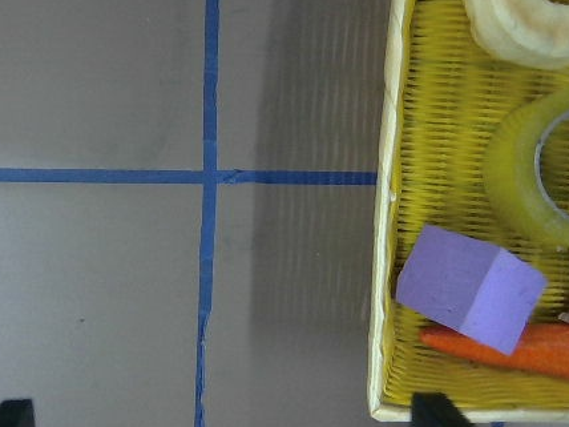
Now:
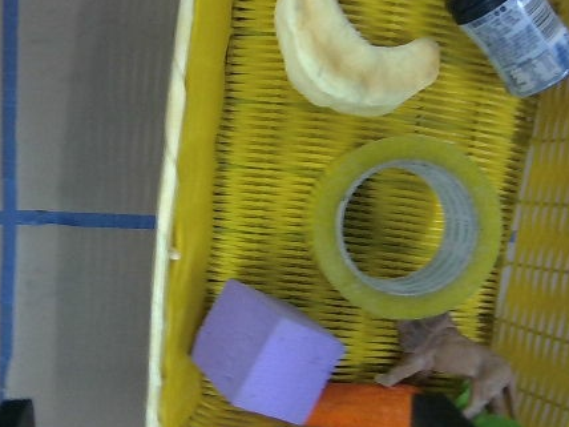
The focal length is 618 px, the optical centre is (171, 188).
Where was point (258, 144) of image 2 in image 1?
[440, 101]
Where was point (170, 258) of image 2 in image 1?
[389, 199]
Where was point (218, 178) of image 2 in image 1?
[405, 134]
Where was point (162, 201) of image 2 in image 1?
[386, 143]
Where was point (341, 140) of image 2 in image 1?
[513, 96]
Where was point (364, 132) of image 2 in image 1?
[535, 87]
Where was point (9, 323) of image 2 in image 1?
[208, 278]
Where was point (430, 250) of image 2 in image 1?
out of view
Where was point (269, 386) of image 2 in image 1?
[488, 313]
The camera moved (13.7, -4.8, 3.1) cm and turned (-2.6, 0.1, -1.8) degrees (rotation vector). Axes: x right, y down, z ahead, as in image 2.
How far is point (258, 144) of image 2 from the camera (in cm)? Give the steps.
In image 1: (440, 101)
Lens distortion: small
With the camera's turn undone = (440, 101) rotated by (2.6, -0.1, 1.8) degrees = (444, 81)
Parallax in x = 444 - 258 = 186 px
Pixels from centre = 444 - 171 = 273 px
Depth = (focal length * move right - pixels from centre * move ahead) / parallax = (618 * 13.7 - 273 * 3.1) / 186 = (8466.6 - 846.3) / 186 = 7620.3 / 186 = 41.0 cm
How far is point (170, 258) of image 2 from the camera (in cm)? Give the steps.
In image 1: (389, 199)
Lens distortion: small
With the camera's turn undone = (389, 199) rotated by (2.6, -0.1, 1.8) degrees = (388, 178)
Parallax in x = 388 - 170 = 218 px
Pixels from centre = 388 - 171 = 217 px
Depth = (focal length * move right - pixels from centre * move ahead) / parallax = (618 * 13.7 - 217 * 3.1) / 218 = (8466.6 - 672.7) / 218 = 7793.9 / 218 = 35.8 cm
